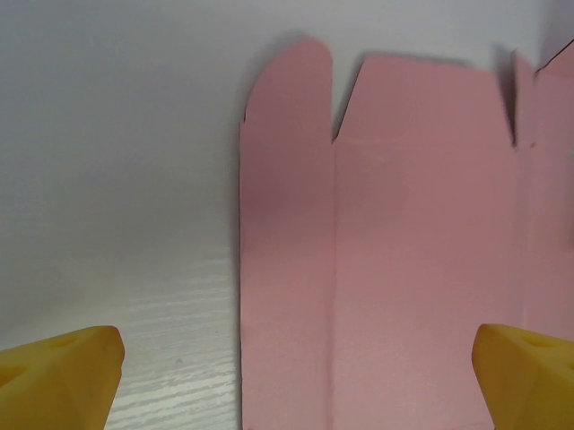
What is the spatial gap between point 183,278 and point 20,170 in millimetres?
58

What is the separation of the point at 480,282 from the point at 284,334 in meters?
0.116

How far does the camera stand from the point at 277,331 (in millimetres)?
138

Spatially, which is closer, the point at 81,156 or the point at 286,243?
the point at 81,156

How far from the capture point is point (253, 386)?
13.6cm

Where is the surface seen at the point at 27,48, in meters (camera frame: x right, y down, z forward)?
(-0.073, -0.047, 0.099)

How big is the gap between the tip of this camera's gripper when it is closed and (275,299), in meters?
0.044

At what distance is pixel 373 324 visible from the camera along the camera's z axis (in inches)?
6.24

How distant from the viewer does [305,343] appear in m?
0.144

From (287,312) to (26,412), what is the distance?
90 millimetres

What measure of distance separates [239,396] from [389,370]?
7.4 centimetres

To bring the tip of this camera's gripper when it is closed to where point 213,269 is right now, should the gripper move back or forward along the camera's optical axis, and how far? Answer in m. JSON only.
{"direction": "forward", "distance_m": 0.033}

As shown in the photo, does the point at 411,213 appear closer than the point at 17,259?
No

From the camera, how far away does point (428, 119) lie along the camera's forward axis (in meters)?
0.164

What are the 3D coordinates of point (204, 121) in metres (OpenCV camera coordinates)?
(-0.027, -0.032, 0.121)

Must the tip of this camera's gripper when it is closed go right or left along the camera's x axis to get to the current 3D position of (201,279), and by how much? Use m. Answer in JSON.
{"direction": "left", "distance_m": 0.031}

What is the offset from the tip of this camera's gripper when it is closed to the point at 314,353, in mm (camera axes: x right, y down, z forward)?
(11, 23, 53)

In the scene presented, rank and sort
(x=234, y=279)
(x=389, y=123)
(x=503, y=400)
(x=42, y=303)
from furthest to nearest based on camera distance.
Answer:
(x=389, y=123) → (x=234, y=279) → (x=42, y=303) → (x=503, y=400)

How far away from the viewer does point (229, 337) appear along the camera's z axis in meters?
0.130

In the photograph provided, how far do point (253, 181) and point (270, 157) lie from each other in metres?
0.011

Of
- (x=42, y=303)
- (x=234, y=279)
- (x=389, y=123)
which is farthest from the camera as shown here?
(x=389, y=123)

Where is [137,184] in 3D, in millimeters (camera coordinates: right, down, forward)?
(-47, -10, 113)

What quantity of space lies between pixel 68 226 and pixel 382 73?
0.134 m

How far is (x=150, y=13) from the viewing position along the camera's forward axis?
0.111 meters

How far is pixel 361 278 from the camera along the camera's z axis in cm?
15.4

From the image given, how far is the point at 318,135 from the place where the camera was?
140mm

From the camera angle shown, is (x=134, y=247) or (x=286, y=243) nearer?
(x=134, y=247)
